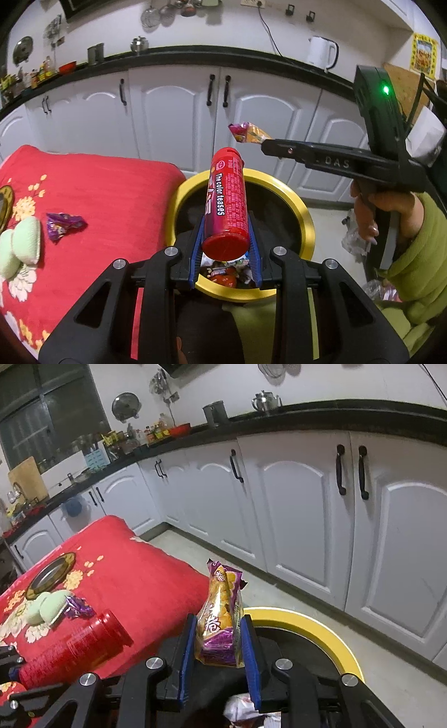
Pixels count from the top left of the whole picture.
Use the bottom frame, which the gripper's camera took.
Input: What is the depth value of the surface at 93,442?
Output: It's about 176.3 cm away.
Input: What is the depth value of the surface at 228,480?
Output: It's about 84.8 cm away.
Input: What is the depth value of the surface at 310,494?
Output: It's about 57.2 cm away.
Input: What is the depth value of the surface at 271,723?
Output: It's about 30.4 cm away.
Input: What is the depth value of the surface at 55,639?
Output: It's about 26.7 cm away.
Input: What is the depth value of the surface at 117,454?
Output: It's about 185.2 cm away.
Input: depth of the surface at 184,671
Output: About 7.1 cm from the camera.
